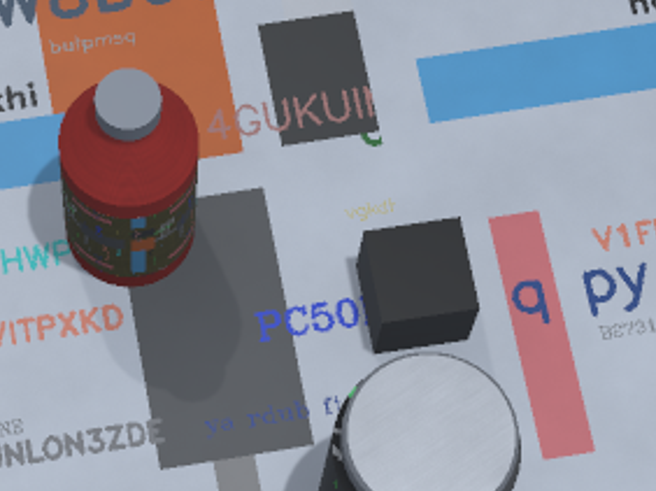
How far does point (x=345, y=413) lie from the point of view of this shot?
~1.09 meters

From where this photo was taken, how far away is the block @ (x=417, y=285)?
~1.22 meters

how much behind the jar @ (x=415, y=475) is point (x=347, y=301)
~0.18 meters

Find out if point (x=329, y=329) is farther than 1.6 meters from the camera
(Y/N)
N

